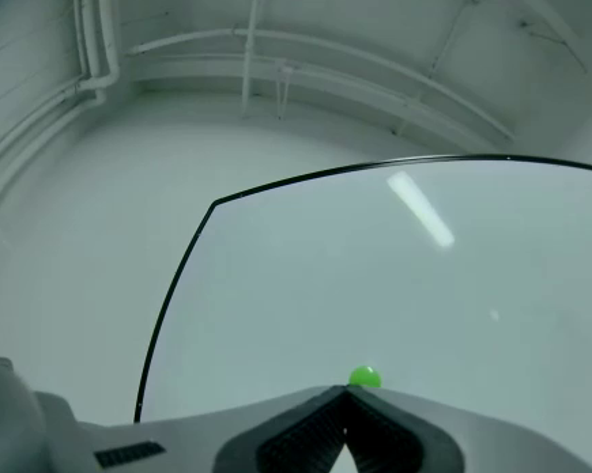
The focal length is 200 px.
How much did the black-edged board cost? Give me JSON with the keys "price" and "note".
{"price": null, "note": "The photo doesn't show what the board cost."}
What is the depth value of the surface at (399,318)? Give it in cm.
~17 centimeters
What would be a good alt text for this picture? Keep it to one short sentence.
A gripper faces a shiny whiteboard with a small green round object near its tips, beneath white ceiling pipes.
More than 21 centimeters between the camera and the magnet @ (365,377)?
No
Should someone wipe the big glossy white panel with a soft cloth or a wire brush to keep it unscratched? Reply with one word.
Cloth
